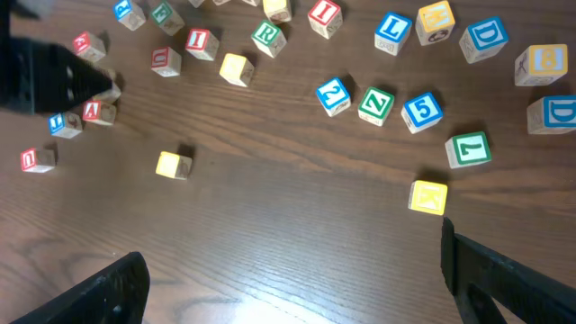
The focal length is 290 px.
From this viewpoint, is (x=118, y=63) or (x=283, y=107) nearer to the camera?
(x=283, y=107)

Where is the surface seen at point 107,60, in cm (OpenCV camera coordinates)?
(-29.4, -16.5, 47.9)

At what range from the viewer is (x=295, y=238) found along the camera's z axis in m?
0.354

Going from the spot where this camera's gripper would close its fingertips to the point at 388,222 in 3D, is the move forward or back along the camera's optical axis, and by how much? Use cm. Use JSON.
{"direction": "forward", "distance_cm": 23.3}

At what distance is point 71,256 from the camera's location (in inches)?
17.49

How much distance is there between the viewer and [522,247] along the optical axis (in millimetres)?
290

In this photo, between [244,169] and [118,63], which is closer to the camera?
[244,169]

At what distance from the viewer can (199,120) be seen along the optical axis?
414 mm

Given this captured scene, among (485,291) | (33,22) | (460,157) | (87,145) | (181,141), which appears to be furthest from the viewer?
(33,22)

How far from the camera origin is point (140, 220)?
0.419 m

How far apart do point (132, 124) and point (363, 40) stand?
35.4cm

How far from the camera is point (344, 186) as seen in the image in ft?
1.136

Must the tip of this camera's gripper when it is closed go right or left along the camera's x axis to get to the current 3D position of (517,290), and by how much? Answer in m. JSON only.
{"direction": "right", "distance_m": 0.052}

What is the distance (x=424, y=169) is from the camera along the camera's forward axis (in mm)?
325

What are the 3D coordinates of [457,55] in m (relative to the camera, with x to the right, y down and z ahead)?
(0.197, -0.120, 0.331)

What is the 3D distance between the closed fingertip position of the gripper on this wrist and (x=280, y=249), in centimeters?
27.3

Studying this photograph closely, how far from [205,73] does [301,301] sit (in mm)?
330

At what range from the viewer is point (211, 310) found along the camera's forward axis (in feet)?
1.215

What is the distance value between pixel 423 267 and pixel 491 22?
0.874 feet

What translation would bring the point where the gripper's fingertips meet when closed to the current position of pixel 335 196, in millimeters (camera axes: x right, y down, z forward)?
(60, 8, 253)

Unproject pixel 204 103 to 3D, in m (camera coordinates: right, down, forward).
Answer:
(-0.114, -0.080, 0.415)

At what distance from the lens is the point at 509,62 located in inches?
12.44

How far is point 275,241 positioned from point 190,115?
21.4 centimetres

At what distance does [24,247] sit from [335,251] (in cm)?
50.3

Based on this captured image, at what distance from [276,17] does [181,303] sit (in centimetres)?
39.8

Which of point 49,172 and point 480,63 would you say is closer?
point 480,63

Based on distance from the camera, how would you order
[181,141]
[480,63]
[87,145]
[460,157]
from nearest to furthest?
[460,157] → [480,63] → [181,141] → [87,145]
